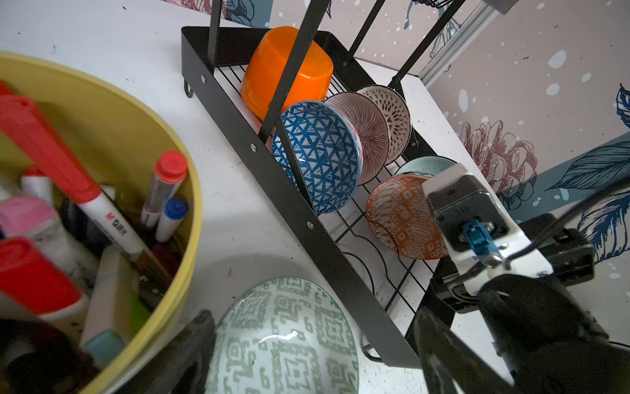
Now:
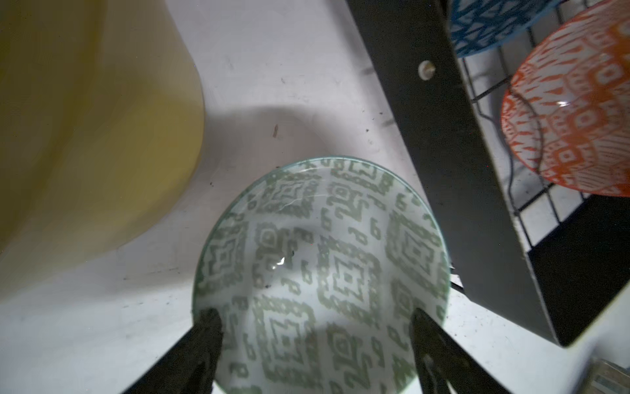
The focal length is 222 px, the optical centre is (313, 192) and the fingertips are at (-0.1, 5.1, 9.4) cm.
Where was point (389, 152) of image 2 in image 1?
[306, 268]
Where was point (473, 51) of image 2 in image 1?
[333, 210]
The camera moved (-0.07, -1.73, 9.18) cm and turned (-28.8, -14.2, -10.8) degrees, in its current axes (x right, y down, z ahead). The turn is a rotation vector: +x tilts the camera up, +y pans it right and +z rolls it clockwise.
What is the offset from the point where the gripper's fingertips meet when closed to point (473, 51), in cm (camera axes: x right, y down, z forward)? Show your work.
Match in image 1: (333, 210)
Lens distortion: small
With the camera's turn undone = (333, 210) rotated by (28.8, 14.2, 10.8) degrees = (404, 100)
Disparity in x = 404 - 473 = -69 px
Pixels from centre = 404 - 313 = 91 px
Depth = (focal length * move right - pixels from centre * move ahead) / disparity = (222 * (-0.07) - 91 * 9.18) / (-69) = (-15.54 - 835.38) / (-69) = -850.92 / (-69) = 12.3 cm
Right of the camera ~ 8.9 cm
Down from the camera ~ -7.3 cm
Offset = (right, down, depth) - fingertips = (8.9, -7.3, 12.3) - (-0.1, 5.1, 9.4) = (9.0, -12.4, 2.9) cm
Would the fingertips close on that exact spot? no
